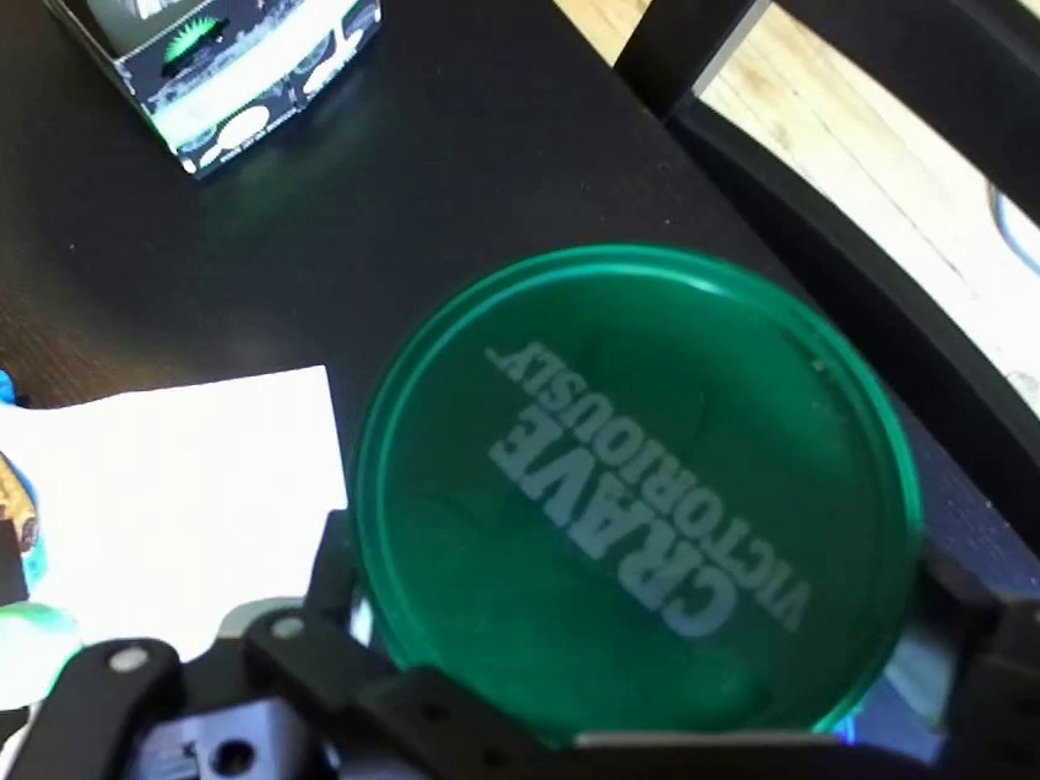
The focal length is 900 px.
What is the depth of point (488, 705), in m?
0.10
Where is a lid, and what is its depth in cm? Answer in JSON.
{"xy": [630, 478], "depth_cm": 14.3}
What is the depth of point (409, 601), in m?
0.14
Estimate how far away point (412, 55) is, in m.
0.42
